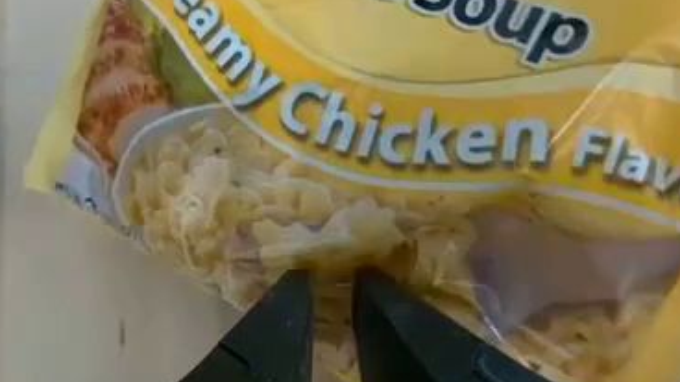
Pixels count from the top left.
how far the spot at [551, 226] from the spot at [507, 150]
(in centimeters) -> The distance is about 1.3 centimeters.
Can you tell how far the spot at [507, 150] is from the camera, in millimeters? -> The depth is 90 millimeters.
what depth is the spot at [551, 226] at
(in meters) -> The camera is 0.090 meters from the spot at [551, 226].
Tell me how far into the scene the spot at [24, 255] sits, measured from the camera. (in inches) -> Looks like 6.4 inches.
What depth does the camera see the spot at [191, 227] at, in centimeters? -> Looks like 10.7 centimeters.
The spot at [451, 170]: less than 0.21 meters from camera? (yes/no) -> Yes.
